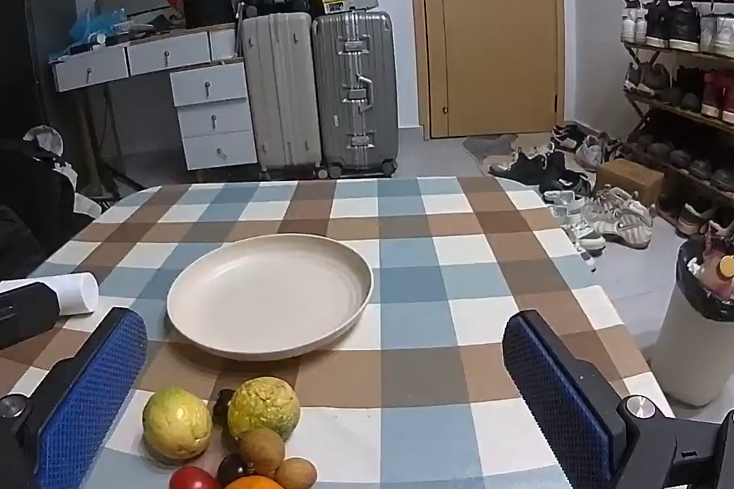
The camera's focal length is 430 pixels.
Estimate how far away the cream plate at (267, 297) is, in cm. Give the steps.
Actual size ≈ 20.6 cm
Opposite edges: (167, 305), (372, 288)
Size in the image = √((372 − 167)² + (305 − 288)²) = 206 px
Depth = focal length × actual size ÷ size in the image = 430 × 20.6 ÷ 206 = 43.0 cm
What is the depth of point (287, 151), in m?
2.071
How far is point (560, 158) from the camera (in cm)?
179.9
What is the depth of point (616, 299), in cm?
101.8
